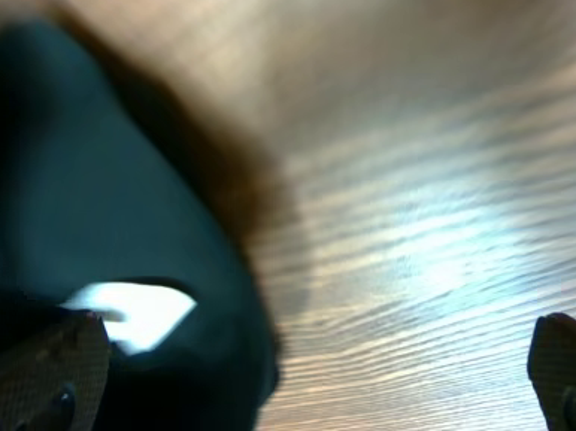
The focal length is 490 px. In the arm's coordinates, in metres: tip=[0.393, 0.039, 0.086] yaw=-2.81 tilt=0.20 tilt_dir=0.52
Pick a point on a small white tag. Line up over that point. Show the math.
Small white tag: pixel (148, 309)
Going straight down, the gripper lands at: (366, 151)
Gap right in the picture ≈ -0.087 m
Gap up in the picture ≈ -0.075 m
Picture right, in the arm's axes = (cos(yaw), sin(yaw)) = (cos(-2.81), sin(-2.81)) = (-0.946, -0.326)
Picture up, in the arm's axes = (-sin(yaw), cos(yaw)) = (0.326, -0.946)
Move = gap right × picture right + gap up × picture up = -0.087 × (-0.946, -0.326) + (-0.075) × (0.326, -0.946) = (0.058, 0.099) m
Goal = tip + move = (0.393, 0.039) + (0.058, 0.099) = (0.451, 0.138) m
Distance to move = √(0.058² + 0.099²) = 0.115 m
Already lined up (within 0.02 m)? 0.115 ≥ 0.02, so no
